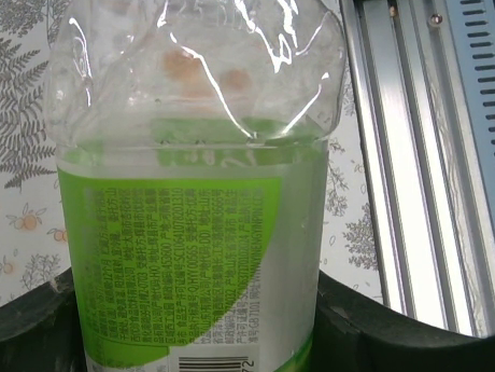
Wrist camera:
Estimate the distance between the fingertips and the bottle at 196,68. Reply in plain English.
Distance is 9.1 centimetres.

